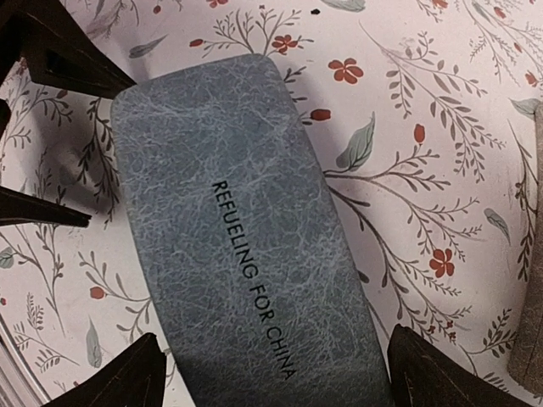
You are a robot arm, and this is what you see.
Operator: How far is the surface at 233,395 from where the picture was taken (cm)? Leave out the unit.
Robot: 8
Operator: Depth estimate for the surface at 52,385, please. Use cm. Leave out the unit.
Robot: 13
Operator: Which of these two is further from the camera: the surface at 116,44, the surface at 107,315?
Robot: surface at 116,44
